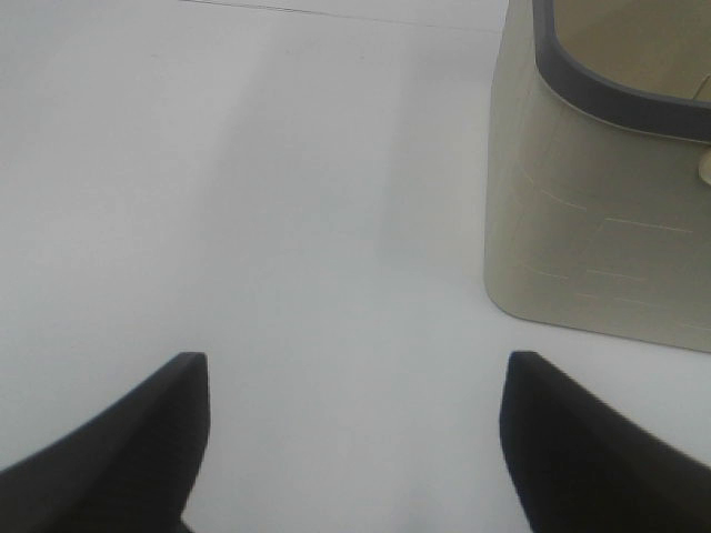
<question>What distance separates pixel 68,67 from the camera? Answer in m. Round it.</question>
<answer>0.58</answer>
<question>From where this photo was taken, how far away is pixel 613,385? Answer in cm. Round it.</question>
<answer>39</answer>
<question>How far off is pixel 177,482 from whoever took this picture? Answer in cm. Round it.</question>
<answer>10</answer>
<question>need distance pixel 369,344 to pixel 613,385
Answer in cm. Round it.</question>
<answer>17</answer>
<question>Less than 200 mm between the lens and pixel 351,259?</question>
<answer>no</answer>
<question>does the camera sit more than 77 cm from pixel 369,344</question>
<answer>no</answer>
